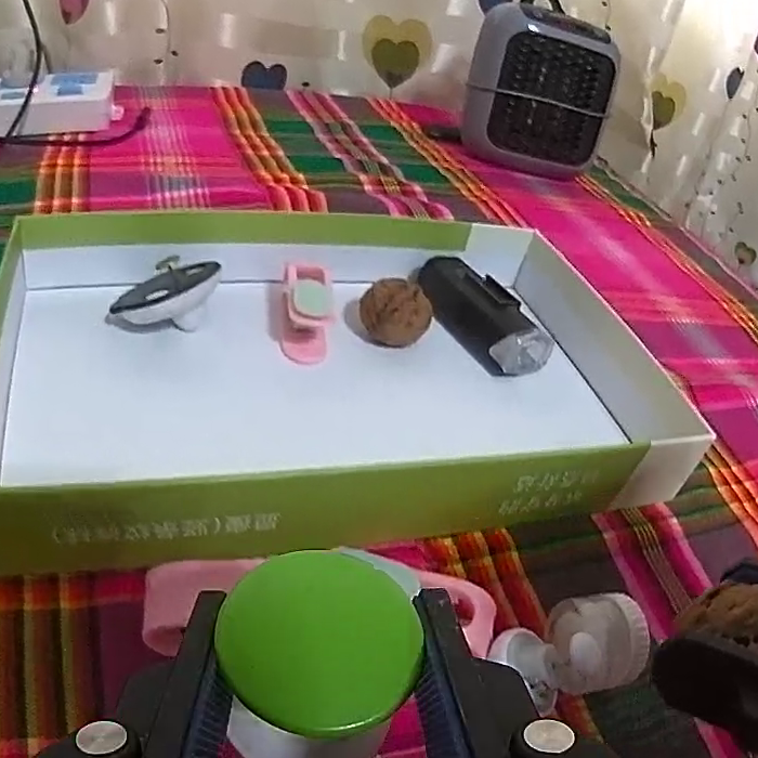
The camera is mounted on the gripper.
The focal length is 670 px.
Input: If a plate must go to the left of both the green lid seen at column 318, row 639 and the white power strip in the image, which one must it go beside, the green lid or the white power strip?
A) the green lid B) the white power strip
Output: B)
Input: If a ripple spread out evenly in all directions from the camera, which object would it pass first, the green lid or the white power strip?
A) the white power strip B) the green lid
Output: B)
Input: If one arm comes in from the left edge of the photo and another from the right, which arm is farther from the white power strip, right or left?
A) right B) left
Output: A)
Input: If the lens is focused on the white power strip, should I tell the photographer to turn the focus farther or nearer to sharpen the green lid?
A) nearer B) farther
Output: A)
